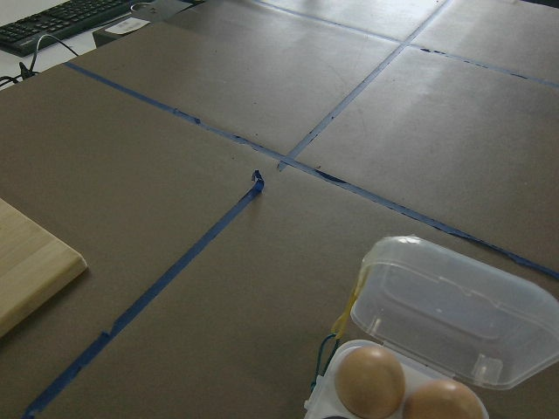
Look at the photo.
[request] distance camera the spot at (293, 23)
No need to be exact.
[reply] 77 centimeters from the camera.
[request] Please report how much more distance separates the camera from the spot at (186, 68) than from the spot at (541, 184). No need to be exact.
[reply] Close to 16 centimeters.
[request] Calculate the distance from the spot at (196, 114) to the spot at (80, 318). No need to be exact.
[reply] Straight line: 30 centimeters.
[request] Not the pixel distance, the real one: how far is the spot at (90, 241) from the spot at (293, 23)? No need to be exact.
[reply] roughly 58 centimeters
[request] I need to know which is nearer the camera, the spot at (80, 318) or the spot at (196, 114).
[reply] Going with the spot at (80, 318).
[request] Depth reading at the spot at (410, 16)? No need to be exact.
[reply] The spot at (410, 16) sits about 82 centimeters away.
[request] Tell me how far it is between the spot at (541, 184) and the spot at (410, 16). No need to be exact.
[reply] About 51 centimeters, straight-line.
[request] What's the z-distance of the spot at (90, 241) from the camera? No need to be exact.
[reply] About 38 centimeters from the camera.
